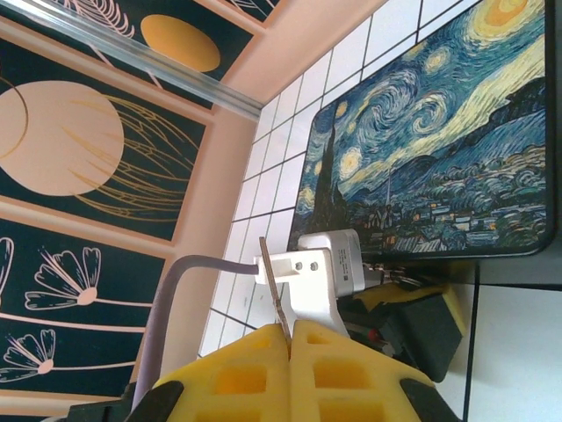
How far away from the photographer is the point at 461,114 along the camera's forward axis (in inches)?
8.49

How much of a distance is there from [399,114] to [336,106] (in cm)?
10.4

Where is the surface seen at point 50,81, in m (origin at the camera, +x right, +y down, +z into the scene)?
(-0.494, -0.286, 0.736)

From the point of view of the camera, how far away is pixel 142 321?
0.770m

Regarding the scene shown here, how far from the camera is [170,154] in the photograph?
83.8cm

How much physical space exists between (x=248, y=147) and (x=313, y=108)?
0.316 m

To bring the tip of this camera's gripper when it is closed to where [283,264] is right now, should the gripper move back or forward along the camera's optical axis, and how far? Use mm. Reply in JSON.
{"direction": "forward", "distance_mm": 141}

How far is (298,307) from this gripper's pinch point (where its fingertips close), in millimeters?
141

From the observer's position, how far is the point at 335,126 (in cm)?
35.0

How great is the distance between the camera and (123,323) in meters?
0.752

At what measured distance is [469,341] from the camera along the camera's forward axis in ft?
0.837

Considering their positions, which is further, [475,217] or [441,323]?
[441,323]

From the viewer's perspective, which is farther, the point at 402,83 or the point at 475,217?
the point at 402,83

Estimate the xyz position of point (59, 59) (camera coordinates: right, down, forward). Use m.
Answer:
(-0.482, -0.338, 0.747)

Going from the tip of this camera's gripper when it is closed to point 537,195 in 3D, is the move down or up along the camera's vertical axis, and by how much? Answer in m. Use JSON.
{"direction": "up", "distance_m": 0.043}

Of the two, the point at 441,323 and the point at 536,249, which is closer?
the point at 536,249

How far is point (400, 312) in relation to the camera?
0.220 metres

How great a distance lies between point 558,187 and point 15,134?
87.2cm

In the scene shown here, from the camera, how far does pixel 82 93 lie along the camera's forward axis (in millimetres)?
763

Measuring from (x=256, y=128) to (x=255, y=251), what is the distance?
1.175 feet

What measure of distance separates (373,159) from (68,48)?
790mm

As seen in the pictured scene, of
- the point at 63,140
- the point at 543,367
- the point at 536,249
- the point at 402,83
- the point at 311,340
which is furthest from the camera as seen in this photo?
the point at 63,140

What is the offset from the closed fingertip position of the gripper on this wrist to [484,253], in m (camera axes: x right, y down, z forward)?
(0.103, -0.014, 0.084)

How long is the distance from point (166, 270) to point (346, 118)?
614mm

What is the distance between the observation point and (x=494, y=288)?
0.820 ft

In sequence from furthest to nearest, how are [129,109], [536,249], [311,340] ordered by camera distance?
[129,109] → [536,249] → [311,340]

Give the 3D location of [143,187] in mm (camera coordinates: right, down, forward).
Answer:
(-318, -62, 802)
